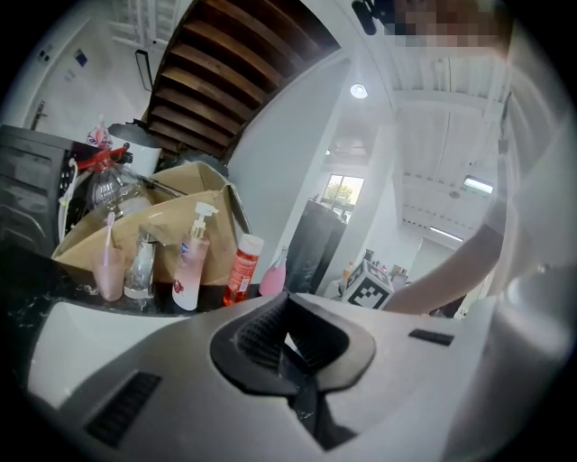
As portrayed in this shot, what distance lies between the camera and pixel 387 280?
0.207 m

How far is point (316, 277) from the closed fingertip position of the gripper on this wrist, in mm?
1521

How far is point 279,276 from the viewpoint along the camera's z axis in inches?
18.31

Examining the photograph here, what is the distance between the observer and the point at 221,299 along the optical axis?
14.02 inches

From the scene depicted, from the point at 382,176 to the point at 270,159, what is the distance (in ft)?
3.907

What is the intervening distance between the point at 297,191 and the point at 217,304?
2.319ft

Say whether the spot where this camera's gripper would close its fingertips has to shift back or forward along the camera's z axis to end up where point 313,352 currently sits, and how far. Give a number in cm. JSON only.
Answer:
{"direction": "back", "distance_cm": 4.0}

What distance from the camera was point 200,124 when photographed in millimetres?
1429

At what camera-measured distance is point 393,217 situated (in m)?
4.528

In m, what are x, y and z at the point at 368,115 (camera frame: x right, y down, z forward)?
(1.010, -1.426, 1.262)

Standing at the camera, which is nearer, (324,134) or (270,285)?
(270,285)

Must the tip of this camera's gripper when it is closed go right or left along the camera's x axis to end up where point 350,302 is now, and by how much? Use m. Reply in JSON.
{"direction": "right", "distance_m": 0.095}

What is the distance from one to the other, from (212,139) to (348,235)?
2257 millimetres

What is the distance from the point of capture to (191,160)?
0.993m

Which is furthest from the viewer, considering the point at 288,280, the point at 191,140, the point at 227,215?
the point at 191,140

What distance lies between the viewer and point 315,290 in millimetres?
1537

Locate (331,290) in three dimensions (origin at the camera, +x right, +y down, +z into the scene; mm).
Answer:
(350, 501, 1013)

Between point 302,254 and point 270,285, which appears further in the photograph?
point 302,254

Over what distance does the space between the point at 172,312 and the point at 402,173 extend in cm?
378.9

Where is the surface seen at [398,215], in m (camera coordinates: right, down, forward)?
(4.147, -0.484, 4.242)

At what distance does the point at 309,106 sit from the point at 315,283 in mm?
1848

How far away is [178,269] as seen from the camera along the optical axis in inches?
9.90

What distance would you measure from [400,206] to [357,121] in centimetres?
348.6

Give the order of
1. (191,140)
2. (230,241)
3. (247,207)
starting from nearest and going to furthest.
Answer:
(230,241) < (247,207) < (191,140)

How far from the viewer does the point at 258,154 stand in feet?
4.548

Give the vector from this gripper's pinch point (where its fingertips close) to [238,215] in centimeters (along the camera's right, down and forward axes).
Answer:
(-13.8, -8.7, 23.4)

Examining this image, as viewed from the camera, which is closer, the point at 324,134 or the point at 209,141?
the point at 324,134
